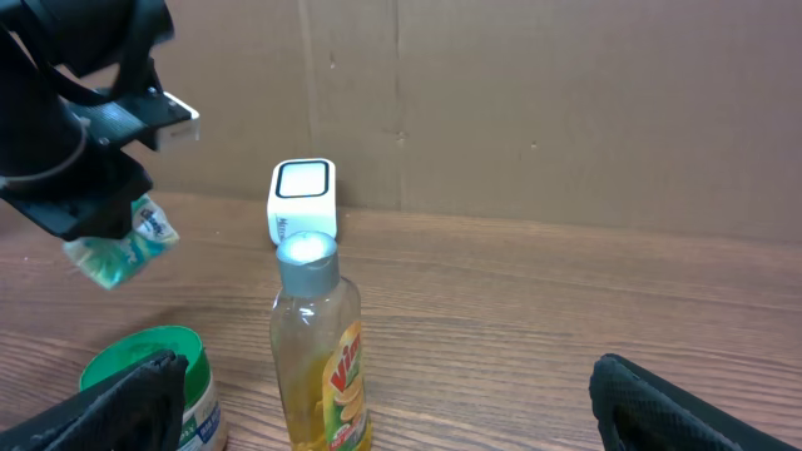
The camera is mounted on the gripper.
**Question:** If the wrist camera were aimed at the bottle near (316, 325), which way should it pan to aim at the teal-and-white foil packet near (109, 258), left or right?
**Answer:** left

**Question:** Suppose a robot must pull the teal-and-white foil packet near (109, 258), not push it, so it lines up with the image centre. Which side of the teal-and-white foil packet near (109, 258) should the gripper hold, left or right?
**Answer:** right

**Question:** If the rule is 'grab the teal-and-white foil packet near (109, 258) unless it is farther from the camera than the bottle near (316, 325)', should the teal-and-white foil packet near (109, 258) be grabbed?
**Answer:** no

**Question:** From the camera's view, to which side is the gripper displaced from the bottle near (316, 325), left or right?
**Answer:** right

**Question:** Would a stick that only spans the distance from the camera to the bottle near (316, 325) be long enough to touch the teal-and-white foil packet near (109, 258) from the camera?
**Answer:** no

